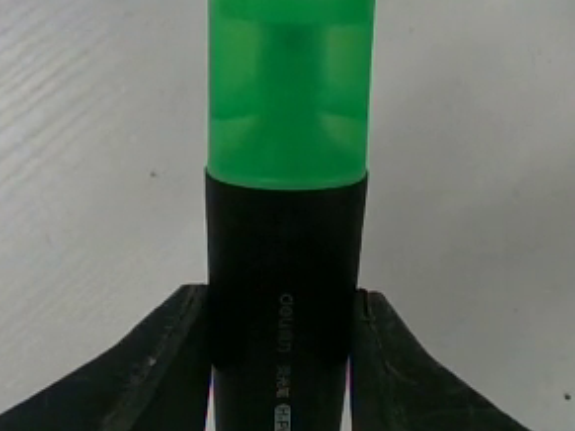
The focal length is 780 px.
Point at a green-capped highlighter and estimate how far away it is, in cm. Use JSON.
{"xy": [289, 36], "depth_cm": 11.3}
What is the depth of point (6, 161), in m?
0.25
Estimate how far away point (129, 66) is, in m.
0.26
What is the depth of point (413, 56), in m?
0.28
